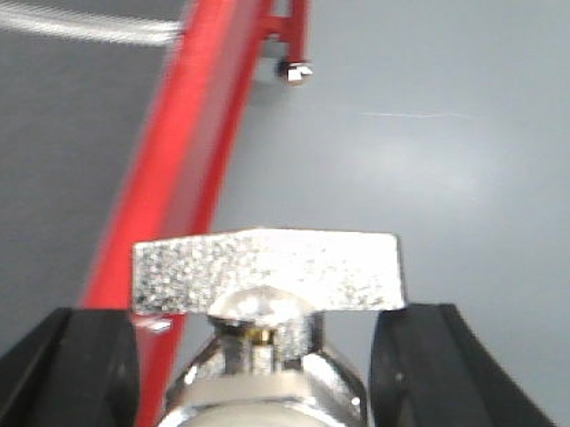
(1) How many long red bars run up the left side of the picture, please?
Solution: There is one long red bar.
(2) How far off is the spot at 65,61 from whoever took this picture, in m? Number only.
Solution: 0.57
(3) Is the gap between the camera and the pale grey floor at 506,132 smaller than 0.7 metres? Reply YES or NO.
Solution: NO
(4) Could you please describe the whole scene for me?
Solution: A shiny metallic object with a flat, speckled silver top sits at the bottom of the view, with dark gripper parts on either side of it. Behind it, a red bar runs up the left side, separating a dark grey area from a smooth, pale grey surface on the right. The background is somewhat blurry.
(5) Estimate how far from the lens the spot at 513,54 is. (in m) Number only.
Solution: 1.58
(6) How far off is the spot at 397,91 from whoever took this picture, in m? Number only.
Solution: 1.57
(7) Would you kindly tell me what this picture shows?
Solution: It shows a close-up of a shiny silver object with a flat top between dark gripper parts, with a red bar and grey surfaces behind it.
